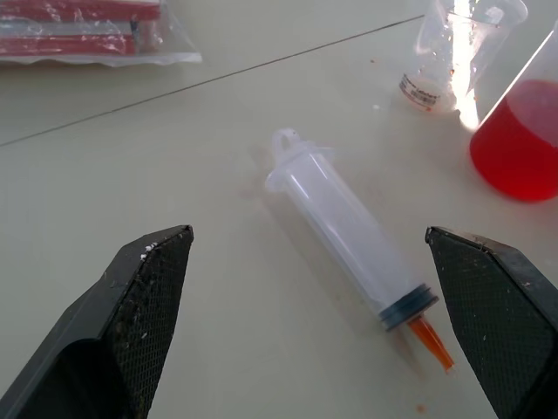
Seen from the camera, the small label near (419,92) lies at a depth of 313 mm.
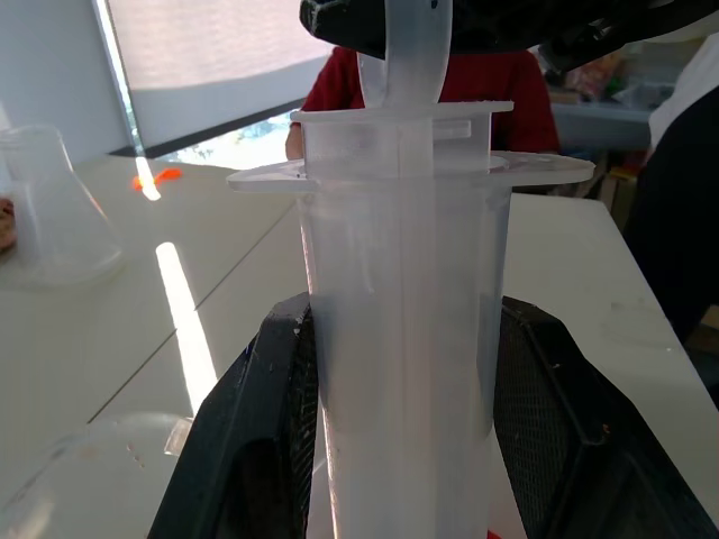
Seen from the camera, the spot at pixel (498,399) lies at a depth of 88 mm.
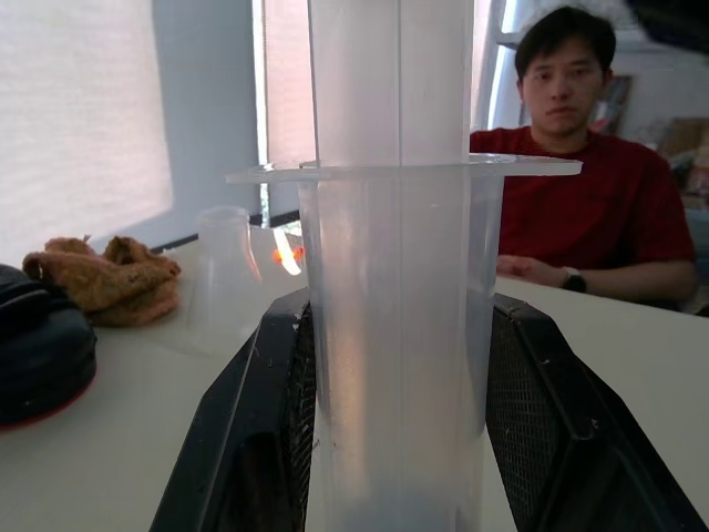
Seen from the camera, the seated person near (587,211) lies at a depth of 929 mm.
